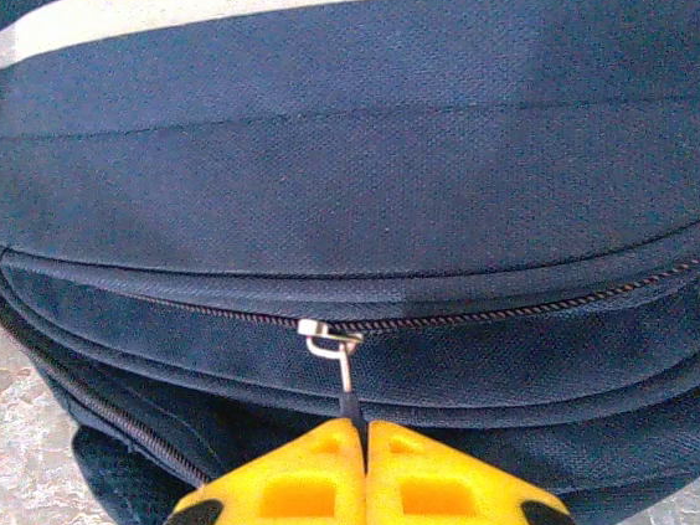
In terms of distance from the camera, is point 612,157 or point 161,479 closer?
point 612,157

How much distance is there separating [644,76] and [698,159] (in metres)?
0.018

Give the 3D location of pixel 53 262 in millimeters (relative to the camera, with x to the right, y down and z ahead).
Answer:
(-77, 0, 129)

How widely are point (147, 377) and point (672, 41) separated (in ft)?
0.494

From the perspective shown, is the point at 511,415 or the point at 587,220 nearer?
the point at 587,220

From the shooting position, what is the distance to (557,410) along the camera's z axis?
10.6cm

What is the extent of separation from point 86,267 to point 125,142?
0.033m

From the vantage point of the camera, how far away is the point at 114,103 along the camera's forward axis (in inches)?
4.74

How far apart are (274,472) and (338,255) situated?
0.140 ft

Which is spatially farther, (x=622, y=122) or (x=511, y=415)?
(x=511, y=415)

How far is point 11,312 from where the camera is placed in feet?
0.517

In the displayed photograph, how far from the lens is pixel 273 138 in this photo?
0.340 feet

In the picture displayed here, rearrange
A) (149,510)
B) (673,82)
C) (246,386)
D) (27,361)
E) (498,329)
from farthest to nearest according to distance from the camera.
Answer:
(27,361) → (149,510) → (246,386) → (498,329) → (673,82)

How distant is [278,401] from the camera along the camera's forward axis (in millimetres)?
125

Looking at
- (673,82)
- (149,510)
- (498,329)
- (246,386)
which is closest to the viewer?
(673,82)

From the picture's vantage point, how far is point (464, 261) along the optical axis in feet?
0.299

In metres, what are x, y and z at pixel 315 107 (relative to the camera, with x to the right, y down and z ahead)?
(-0.007, -0.032, 0.100)

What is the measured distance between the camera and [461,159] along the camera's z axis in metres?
0.091

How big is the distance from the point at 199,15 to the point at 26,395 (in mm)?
236

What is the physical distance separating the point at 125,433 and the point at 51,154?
0.080m

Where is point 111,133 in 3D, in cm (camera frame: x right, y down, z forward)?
(-5.8, -3.2, 12.1)

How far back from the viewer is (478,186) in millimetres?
90

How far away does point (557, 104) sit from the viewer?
0.086 metres
